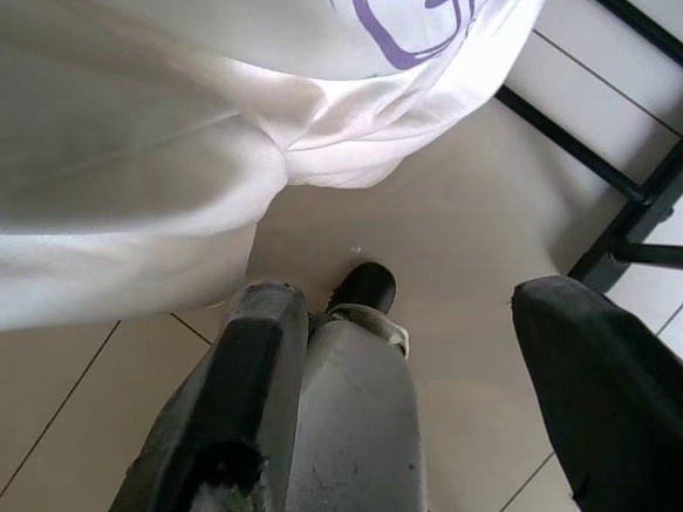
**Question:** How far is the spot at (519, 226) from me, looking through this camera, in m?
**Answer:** approximately 0.600 m

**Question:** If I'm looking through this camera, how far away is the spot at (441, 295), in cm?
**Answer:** approximately 61.8 cm

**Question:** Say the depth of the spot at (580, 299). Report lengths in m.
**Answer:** approximately 0.083 m

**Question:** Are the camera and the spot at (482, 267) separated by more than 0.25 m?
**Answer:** yes

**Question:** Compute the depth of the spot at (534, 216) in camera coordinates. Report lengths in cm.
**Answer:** approximately 59.2 cm

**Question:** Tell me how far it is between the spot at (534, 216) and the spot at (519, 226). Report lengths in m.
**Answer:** approximately 0.022 m

